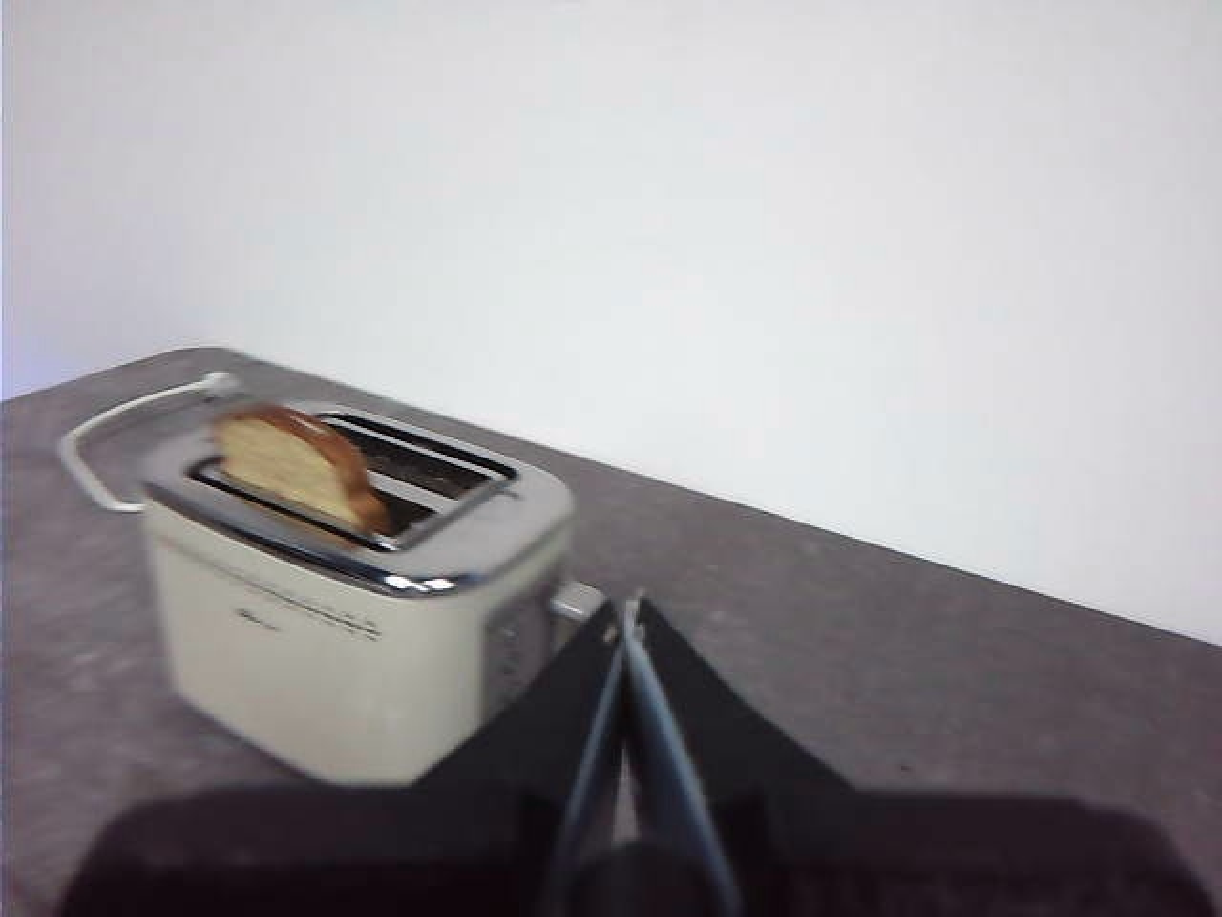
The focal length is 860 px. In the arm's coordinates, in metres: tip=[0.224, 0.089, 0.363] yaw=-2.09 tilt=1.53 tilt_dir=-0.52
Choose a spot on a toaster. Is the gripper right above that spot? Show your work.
Toaster: at (354, 650)
Going straight down, the gripper lands: below the picture
Error right in the picture: about -0.115 m
Error up in the picture: about 0.270 m
Picture right, in the arm's axes = (cos(yaw), sin(yaw)) = (cos(-2.09), sin(-2.09)) = (-0.496, -0.868)
Picture up, in the arm's axes = (-sin(yaw), cos(yaw)) = (0.868, -0.496)
Move = error right * picture right + error up * picture up = -0.115 * (-0.496, -0.868) + 0.270 * (0.868, -0.496) = (0.291, -0.034) m
Goal = tip + move = (0.224, 0.089) + (0.291, -0.034) = (0.515, 0.055) m
Distance to move = sqrt(0.291^2 + (-0.034)^2) = 0.293 m
Lined up (within 0.02 m)? 0.293 >= 0.02, so no
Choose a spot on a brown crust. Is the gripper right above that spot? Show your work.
Brown crust: at (298, 425)
Going straight down, the gripper lands: below the picture
Error right in the picture: about -0.162 m
Error up in the picture: about 0.327 m
Picture right, in the arm's axes = (cos(yaw), sin(yaw)) = (cos(-2.09), sin(-2.09)) = (-0.496, -0.868)
Picture up, in the arm's axes = (-sin(yaw), cos(yaw)) = (0.868, -0.496)
Move = error right * picture right + error up * picture up = -0.162 * (-0.496, -0.868) + 0.327 * (0.868, -0.496) = (0.364, -0.022) m
Goal = tip + move = (0.224, 0.089) + (0.364, -0.022) = (0.588, 0.067) m
Distance to move = sqrt(0.364^2 + (-0.022)^2) = 0.365 m
Lined up (within 0.02 m)? 0.365 >= 0.02, so no
